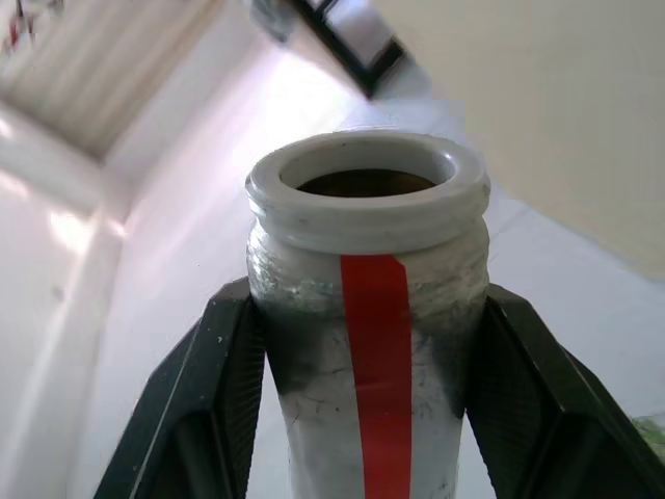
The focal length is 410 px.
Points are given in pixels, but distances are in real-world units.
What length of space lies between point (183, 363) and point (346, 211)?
0.036 meters

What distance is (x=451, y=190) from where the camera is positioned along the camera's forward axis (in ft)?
0.208

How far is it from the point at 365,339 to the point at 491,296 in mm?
28

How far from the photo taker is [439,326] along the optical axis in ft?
0.224

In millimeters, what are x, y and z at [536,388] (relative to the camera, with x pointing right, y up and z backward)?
(31, -21, -62)

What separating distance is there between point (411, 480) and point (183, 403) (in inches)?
2.13

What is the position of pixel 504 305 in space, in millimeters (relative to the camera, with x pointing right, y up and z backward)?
(32, -10, -76)

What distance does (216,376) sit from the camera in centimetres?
6.2

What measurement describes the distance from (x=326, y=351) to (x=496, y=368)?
0.030 m

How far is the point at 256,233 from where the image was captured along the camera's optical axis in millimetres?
75

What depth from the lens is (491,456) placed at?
7.7 centimetres

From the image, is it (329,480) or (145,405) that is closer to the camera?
(145,405)

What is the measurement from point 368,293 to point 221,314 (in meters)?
0.028

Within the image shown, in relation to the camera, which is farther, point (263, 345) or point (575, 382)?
point (263, 345)

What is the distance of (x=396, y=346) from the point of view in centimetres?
6.8

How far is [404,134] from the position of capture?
7.9cm

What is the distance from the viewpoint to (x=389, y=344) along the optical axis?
2.67 inches

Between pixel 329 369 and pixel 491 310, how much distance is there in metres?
0.032

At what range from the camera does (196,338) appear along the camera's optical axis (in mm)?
70

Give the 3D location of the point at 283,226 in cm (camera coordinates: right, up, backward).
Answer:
(-0.8, 0.4, -6.5)
